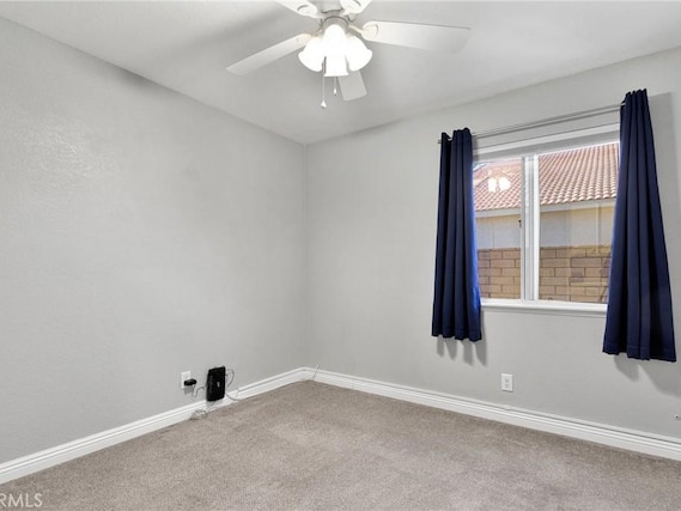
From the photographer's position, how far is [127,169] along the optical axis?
250 cm

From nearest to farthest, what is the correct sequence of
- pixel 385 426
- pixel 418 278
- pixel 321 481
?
pixel 321 481, pixel 385 426, pixel 418 278

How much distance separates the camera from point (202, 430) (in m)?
2.61

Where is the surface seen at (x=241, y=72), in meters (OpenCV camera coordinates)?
(-0.52, -0.95, 2.03)

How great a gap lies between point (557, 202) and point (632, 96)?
2.38ft

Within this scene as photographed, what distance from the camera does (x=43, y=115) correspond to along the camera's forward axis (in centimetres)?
212

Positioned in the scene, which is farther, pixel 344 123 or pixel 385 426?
pixel 344 123

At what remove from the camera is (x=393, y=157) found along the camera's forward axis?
335cm

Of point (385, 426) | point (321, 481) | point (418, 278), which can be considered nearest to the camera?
point (321, 481)

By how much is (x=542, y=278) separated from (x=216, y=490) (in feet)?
7.89

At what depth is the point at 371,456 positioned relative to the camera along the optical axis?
2.26m

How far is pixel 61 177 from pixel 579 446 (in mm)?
3431

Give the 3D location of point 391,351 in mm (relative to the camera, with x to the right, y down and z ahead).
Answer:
(436, 814, 3334)

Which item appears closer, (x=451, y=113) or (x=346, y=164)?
(x=451, y=113)

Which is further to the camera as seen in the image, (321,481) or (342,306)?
(342,306)

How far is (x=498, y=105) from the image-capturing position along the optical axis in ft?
9.38

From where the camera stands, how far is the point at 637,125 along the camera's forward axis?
2.29m

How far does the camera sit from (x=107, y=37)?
2.15m

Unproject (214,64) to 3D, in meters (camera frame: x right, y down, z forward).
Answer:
(-0.79, -1.20, 2.43)

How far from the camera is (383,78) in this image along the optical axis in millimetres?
2603

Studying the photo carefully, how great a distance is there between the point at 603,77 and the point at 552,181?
0.68m

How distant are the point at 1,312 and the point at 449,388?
2867 mm

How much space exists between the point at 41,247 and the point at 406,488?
230cm
